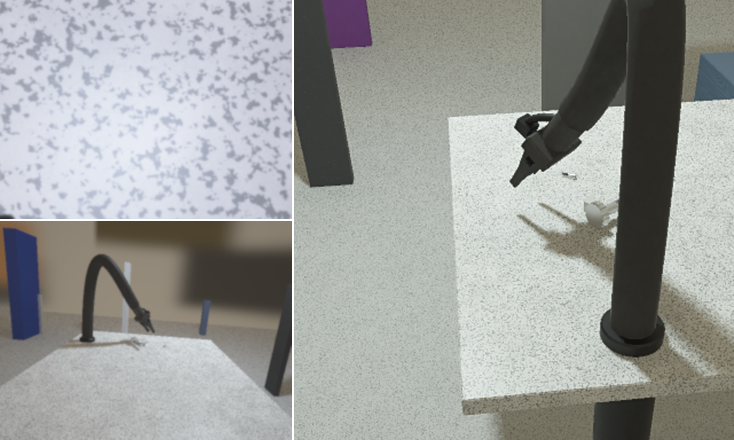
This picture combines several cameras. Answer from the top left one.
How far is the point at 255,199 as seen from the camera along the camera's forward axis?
0.577 feet

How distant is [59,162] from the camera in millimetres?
172

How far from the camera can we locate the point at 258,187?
177 mm

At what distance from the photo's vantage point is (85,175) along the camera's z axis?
172 mm

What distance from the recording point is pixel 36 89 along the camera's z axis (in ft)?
0.590

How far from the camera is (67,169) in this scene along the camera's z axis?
172mm
